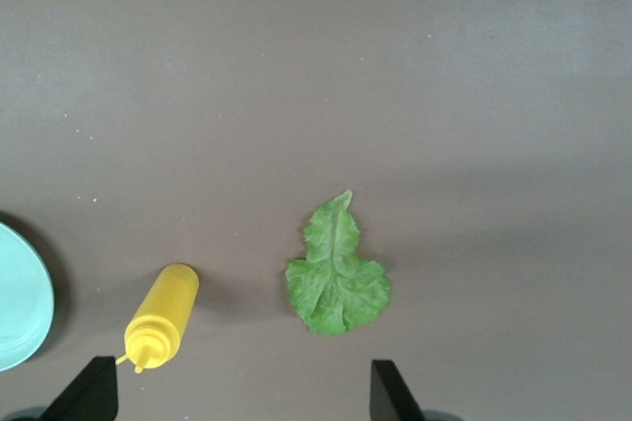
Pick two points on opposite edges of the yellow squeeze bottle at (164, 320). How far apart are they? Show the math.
Actual size ~ 4.5 cm
Endpoints: (140, 308), (184, 330)
Apparent size = sqrt((184 - 140)**2 + (330 - 308)**2) = 49 px
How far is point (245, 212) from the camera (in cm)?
48.5
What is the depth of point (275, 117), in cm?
46.1
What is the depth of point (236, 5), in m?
0.44
